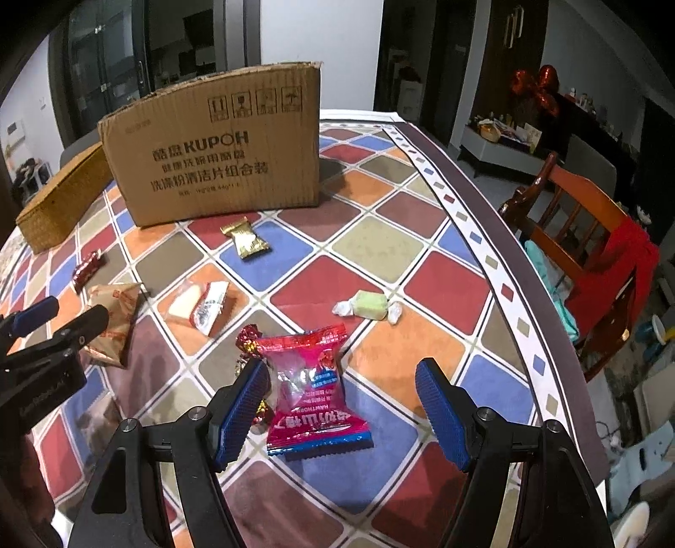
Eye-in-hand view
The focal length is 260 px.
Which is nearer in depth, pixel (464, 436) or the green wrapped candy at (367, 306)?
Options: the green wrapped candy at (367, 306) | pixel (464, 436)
pixel (464, 436)
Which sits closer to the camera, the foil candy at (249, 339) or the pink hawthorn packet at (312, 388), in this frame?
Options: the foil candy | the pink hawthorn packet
the pink hawthorn packet
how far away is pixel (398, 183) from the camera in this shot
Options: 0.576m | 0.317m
0.317m
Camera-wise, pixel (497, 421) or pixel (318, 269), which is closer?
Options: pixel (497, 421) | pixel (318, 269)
pixel (497, 421)
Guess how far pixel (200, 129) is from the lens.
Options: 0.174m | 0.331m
0.174m
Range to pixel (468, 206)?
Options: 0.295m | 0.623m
0.295m
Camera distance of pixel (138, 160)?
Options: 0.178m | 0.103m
0.178m
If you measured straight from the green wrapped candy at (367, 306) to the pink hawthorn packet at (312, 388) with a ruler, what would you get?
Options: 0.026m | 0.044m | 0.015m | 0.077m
0.077m
